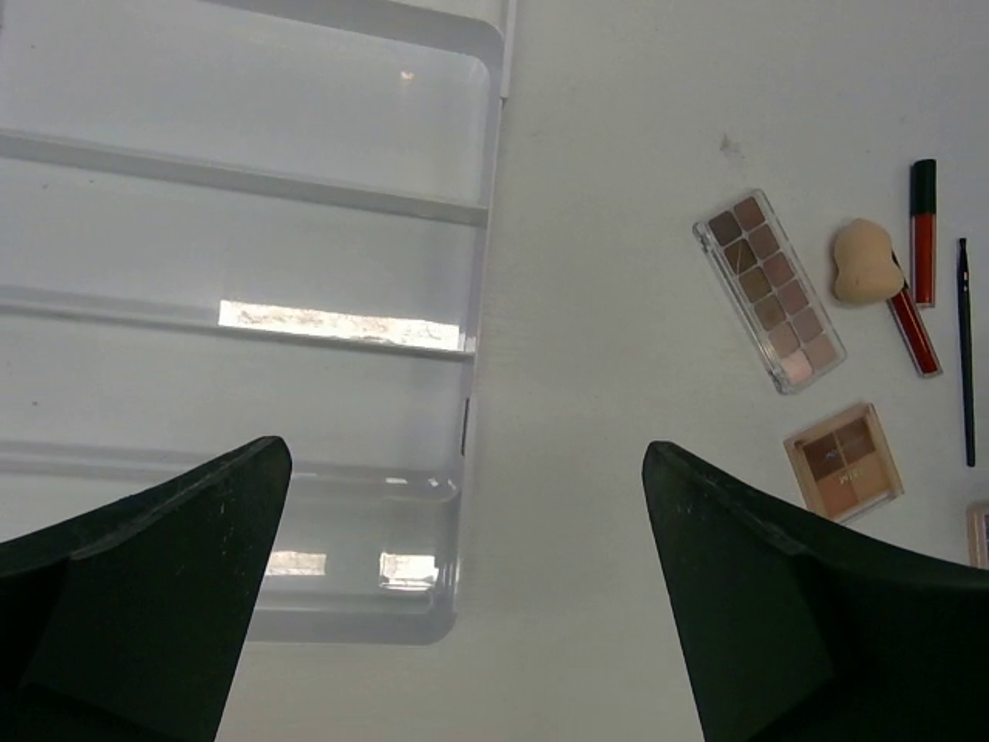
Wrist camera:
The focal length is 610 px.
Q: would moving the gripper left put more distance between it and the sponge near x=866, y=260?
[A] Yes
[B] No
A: [A] Yes
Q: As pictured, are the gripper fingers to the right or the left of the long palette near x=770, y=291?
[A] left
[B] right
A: [A] left
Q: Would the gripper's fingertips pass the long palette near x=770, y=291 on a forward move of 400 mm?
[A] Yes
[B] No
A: [A] Yes
